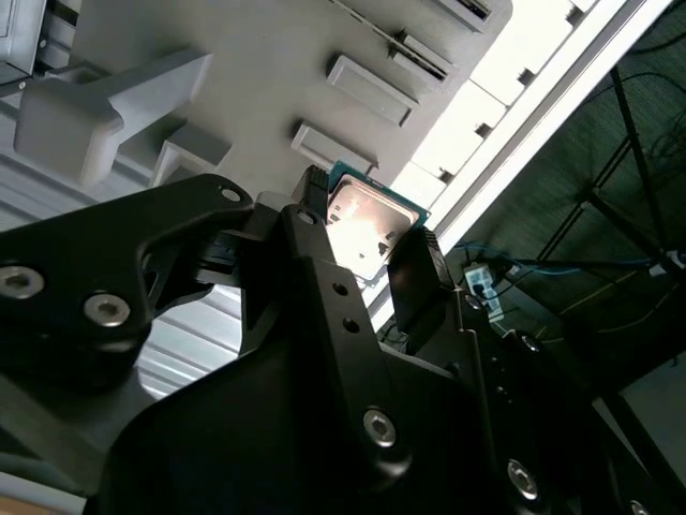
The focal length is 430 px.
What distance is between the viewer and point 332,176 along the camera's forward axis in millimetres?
142

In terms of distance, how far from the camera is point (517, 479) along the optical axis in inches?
2.66

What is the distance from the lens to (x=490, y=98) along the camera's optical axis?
0.905ft

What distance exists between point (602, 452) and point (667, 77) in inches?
51.80

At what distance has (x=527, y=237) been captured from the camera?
4.246ft

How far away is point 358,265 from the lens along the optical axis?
157 mm

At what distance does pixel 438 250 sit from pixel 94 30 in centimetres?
25.0

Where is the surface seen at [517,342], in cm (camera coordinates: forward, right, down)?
(11.8, 4.9, 2.4)

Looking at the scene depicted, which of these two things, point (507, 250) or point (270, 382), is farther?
point (507, 250)

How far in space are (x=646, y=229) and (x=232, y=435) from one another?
4.937 ft

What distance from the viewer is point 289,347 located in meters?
0.081

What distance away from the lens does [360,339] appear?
0.079 metres

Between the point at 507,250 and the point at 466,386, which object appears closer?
the point at 466,386

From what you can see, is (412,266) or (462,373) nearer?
(462,373)

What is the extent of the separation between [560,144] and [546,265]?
0.332 m

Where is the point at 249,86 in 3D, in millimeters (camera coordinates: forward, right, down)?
(267, -59, -107)

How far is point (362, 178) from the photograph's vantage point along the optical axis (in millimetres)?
142
